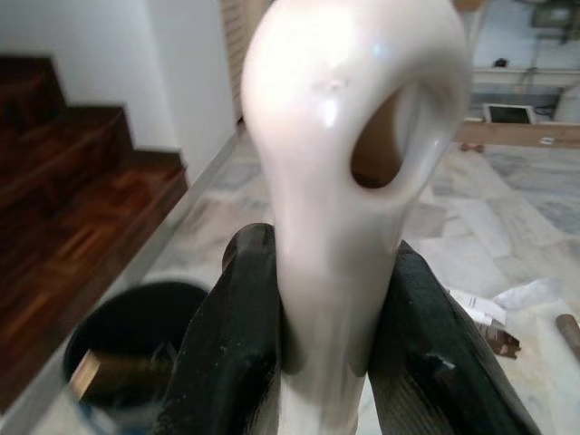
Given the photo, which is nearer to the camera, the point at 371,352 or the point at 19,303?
the point at 371,352

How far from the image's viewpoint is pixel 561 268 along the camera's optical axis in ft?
3.62

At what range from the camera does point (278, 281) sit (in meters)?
0.07

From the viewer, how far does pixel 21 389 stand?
2.569ft

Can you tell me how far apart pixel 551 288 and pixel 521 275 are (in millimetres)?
83

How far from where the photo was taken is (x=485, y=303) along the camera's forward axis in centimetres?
98.1

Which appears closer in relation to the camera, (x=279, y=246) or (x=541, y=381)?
(x=279, y=246)

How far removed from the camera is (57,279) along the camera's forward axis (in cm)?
89.3

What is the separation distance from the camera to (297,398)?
8.3 cm

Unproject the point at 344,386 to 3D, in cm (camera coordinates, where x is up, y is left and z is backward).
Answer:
(-3.7, -1.1, -8.0)

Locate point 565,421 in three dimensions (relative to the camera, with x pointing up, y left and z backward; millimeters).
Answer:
(-427, -567, -772)

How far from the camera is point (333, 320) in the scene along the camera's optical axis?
66 millimetres

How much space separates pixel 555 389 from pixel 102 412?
91.6 centimetres

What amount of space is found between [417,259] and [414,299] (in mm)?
34

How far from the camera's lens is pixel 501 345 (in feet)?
2.84

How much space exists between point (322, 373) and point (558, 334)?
43.54 inches

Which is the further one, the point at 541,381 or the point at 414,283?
the point at 541,381
